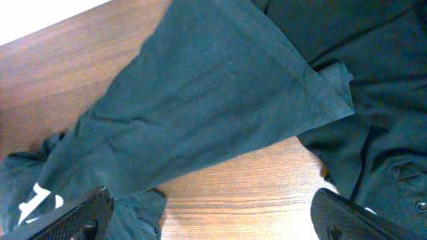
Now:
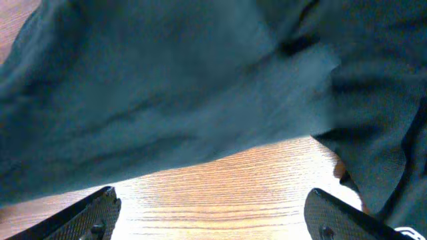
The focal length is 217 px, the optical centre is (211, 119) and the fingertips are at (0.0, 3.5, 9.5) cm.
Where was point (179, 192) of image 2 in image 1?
[212, 186]
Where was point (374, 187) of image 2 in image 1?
[344, 181]
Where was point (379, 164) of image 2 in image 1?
[346, 165]
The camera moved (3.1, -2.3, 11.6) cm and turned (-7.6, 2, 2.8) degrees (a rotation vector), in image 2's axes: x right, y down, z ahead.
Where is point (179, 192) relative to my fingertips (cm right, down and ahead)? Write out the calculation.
Match in image 1: (212, 186)
Lens distortion: small
Corrected for the turn = (212, 186) rotated by (7.6, -2, -2.8) degrees = (207, 156)
Disparity in y = 156 − 192 = -36 px
Pixels from centre = 156 − 119 = 37 px
Depth = (focal length × move down − pixels from centre × move ahead) / disparity = (217 × (-2.3) − 37 × 11.6) / (-36) = (-499.1 − 429.2) / (-36) = -928.3 / (-36) = 25.8 cm
Right of the camera = (x − centre x) × depth / focal length = (179 − 211) × 25.8 / 217 = -3.8 cm
Down from the camera = (y − centre y) × depth / focal length = (192 − 119) × 25.8 / 217 = 8.7 cm
Offset = (right, down, depth) − fingertips = (-3.8, 8.7, 25.8) − (0.0, 3.5, 9.5) = (-3.8, 5.2, 16.3) cm
If I closed now, would that point be between the fingertips? no
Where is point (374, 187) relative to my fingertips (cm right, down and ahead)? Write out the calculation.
Match in image 1: (344, 181)
Lens distortion: small
Corrected for the turn = (344, 181) rotated by (7.6, -2, -2.8) degrees = (333, 144)
Disparity in y = 144 − 187 = -43 px
Pixels from centre = 144 − 119 = 25 px
Depth = (focal length × move down − pixels from centre × move ahead) / disparity = (217 × (-2.3) − 25 × 11.6) / (-43) = (-499.1 − 290) / (-43) = -789.1 / (-43) = 18.4 cm
Right of the camera ≈ 14.0 cm
Down from the camera ≈ 5.8 cm
Offset = (right, down, depth) − fingertips = (14.0, 5.8, 18.4) − (0.0, 3.5, 9.5) = (14.0, 2.3, 8.9) cm
If I closed now, would that point be between the fingertips? no
